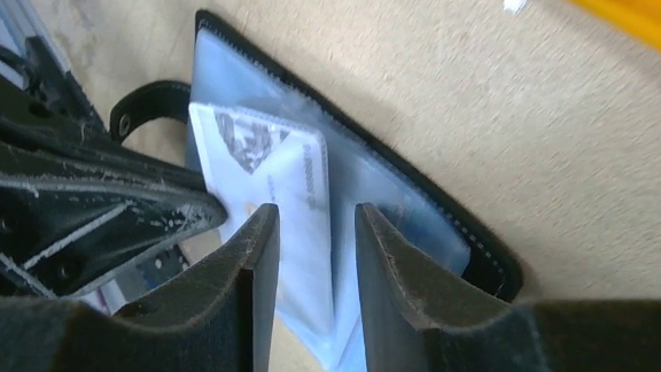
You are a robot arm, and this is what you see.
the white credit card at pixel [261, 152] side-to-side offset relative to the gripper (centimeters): left: 1.9
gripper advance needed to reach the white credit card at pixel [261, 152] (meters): 0.024
